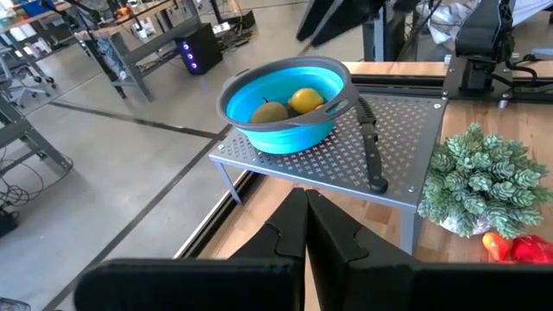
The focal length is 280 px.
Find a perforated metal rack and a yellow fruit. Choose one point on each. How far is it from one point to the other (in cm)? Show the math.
Perforated metal rack: pixel (327, 167), depth ≈ 37.9 cm
Yellow fruit: pixel (306, 99), depth ≈ 45.2 cm
Gap across the image ≈ 10.8 cm
Depth gap = 45.2 - 37.9 = 7.3 cm
Distance = √(gap across the image² + depth gap²) = √(10.8² + 7.3²) = 13.0 cm
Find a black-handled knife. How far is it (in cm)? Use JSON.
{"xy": [365, 116], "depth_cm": 43.0}
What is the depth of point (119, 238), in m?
1.78
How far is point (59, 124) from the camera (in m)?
3.50
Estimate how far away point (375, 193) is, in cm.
32.6
